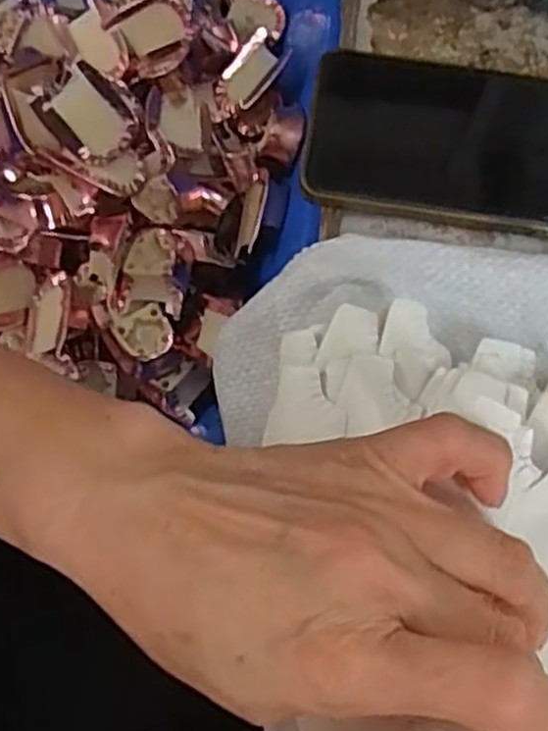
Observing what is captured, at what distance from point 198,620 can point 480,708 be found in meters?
0.070

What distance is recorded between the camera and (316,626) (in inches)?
7.04

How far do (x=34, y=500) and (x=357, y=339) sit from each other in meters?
0.120

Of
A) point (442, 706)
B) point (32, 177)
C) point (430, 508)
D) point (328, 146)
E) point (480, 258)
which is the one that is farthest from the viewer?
point (32, 177)

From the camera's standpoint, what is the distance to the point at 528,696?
16.8 cm

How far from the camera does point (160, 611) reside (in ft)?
0.642

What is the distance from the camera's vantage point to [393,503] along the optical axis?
20.1 cm

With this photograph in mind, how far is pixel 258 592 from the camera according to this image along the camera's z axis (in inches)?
7.35

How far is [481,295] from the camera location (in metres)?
0.302

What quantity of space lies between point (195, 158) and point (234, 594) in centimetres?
33.4

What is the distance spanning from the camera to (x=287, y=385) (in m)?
0.266

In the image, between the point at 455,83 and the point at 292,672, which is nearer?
the point at 292,672

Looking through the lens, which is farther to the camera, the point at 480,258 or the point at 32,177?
the point at 32,177

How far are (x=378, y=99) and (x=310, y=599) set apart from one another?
0.242m

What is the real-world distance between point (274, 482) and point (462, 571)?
5.5cm

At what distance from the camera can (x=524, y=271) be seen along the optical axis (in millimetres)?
303

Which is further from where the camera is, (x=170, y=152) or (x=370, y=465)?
(x=170, y=152)

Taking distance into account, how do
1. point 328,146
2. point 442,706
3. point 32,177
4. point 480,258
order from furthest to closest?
1. point 32,177
2. point 328,146
3. point 480,258
4. point 442,706

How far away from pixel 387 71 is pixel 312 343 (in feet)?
0.473

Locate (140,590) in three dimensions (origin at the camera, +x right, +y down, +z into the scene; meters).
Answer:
(-0.035, 0.058, 0.200)

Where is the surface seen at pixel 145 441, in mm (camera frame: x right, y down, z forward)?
(-36, 21, 218)

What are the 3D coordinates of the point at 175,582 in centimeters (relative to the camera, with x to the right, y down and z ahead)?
(-2.5, 5.5, 19.6)

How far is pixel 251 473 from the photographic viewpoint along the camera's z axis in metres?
0.214
